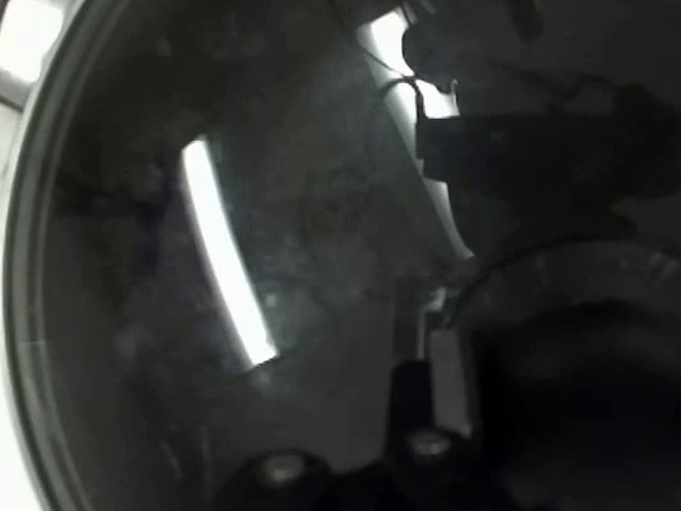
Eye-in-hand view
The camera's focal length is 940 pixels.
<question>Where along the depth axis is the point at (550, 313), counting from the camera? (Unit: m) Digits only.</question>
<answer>0.156</answer>
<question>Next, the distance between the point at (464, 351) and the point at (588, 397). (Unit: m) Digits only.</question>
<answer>0.022</answer>
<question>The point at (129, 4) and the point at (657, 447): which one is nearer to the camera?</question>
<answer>point at (657, 447)</answer>
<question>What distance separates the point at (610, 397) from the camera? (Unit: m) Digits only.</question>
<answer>0.148</answer>
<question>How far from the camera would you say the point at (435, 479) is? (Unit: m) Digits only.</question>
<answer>0.116</answer>
